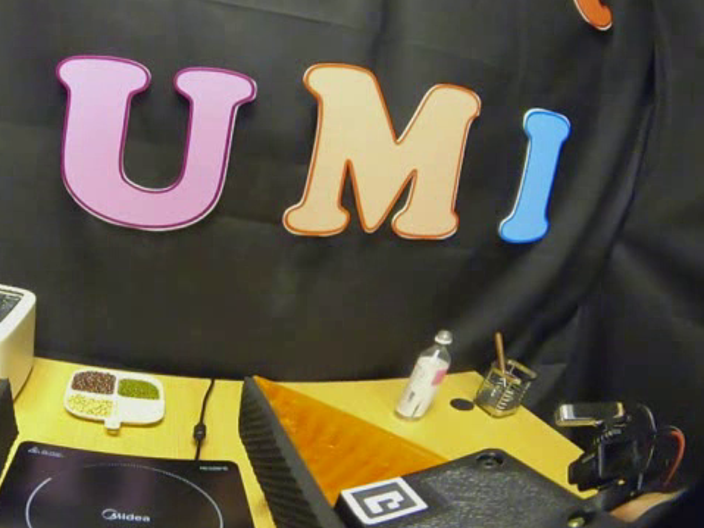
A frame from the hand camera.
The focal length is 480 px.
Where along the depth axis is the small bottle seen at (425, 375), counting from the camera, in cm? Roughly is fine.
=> Roughly 80 centimeters from the viewpoint.
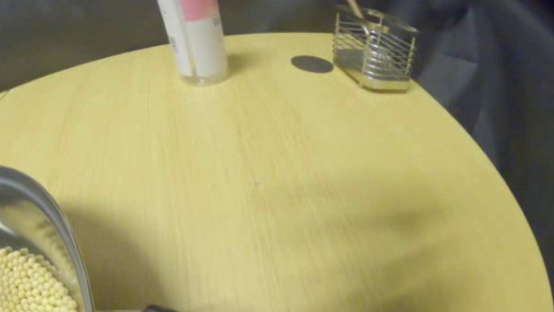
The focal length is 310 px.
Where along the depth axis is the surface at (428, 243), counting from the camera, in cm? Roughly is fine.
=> Roughly 20 centimeters from the viewpoint.
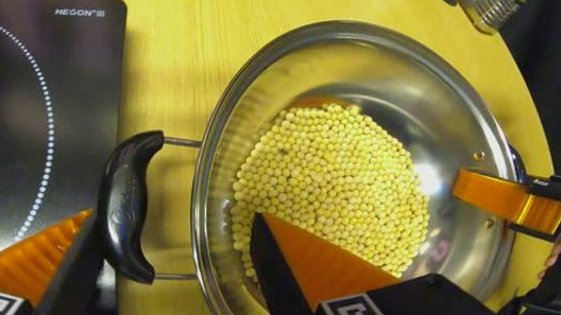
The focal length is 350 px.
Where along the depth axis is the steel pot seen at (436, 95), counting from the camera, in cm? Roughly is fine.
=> Roughly 25 centimeters from the viewpoint.
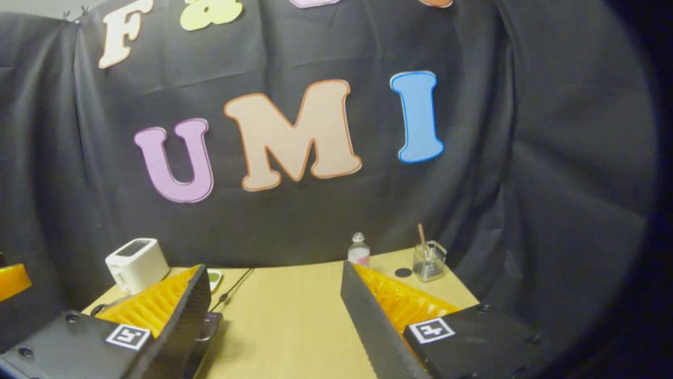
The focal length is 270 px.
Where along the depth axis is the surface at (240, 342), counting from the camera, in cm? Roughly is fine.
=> Roughly 50 centimeters from the viewpoint.
